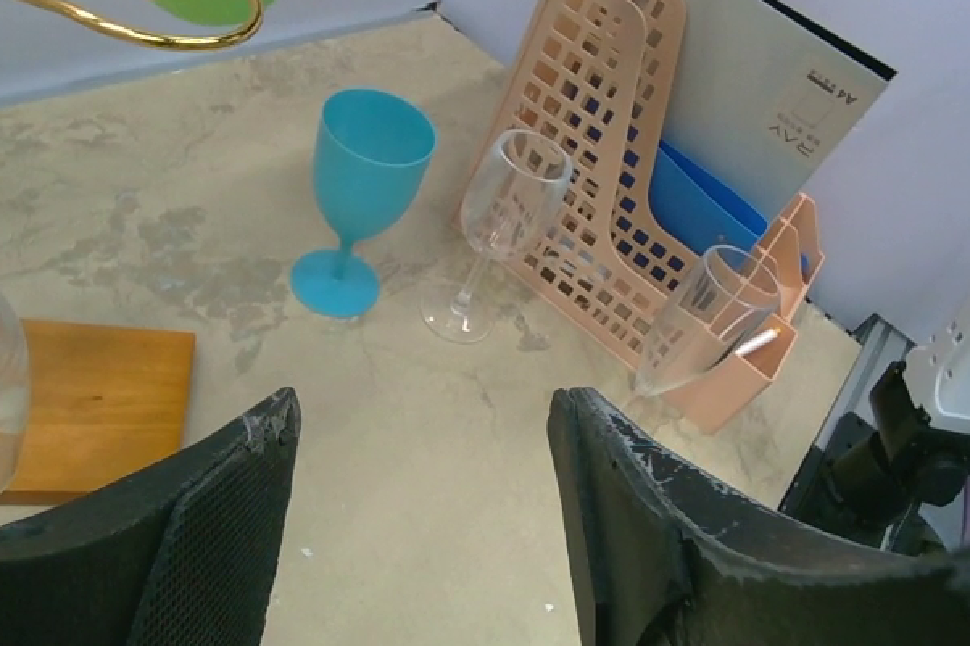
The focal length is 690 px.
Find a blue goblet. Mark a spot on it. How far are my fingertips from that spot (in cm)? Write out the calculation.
Where the fingertips would meet: at (441, 402), depth: about 14.8 cm
Blue goblet: at (389, 142), depth: about 50.8 cm
Ahead = object depth - fingertip depth = 50.8 - 14.8 = 36.0 cm
Right of the fingertips: about -5.7 cm
Down from the fingertips: about -13.0 cm
Distance = sqrt(ahead^2 + right^2 + down^2) = sqrt(36.0^2 + (-5.7)^2 + (-13.0)^2) = 38.7 cm
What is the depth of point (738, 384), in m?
0.57
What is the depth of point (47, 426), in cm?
41.0
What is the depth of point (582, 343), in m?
0.64
